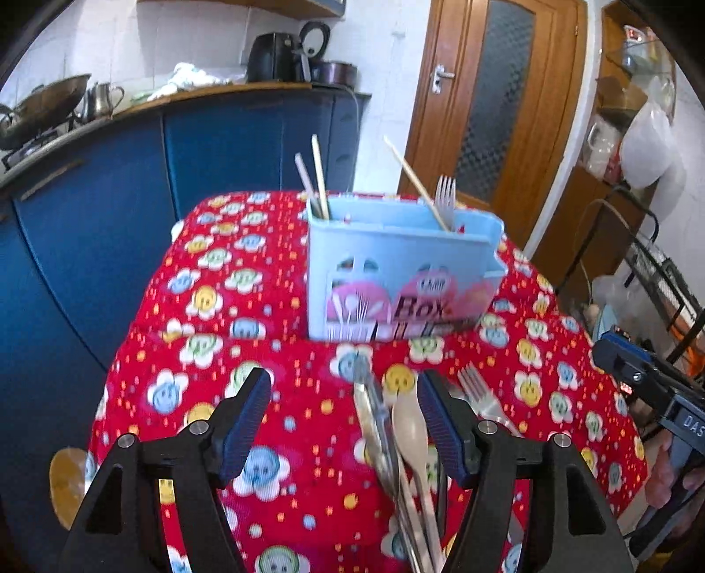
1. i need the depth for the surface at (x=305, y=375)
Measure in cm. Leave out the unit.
21.2
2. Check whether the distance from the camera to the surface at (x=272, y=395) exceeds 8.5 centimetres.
Yes.
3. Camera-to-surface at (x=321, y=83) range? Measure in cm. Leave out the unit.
102.9
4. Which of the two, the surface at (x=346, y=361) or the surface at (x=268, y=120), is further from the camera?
surface at (x=268, y=120)
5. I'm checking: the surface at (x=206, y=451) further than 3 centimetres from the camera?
Yes.
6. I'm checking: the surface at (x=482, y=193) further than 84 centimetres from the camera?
Yes.
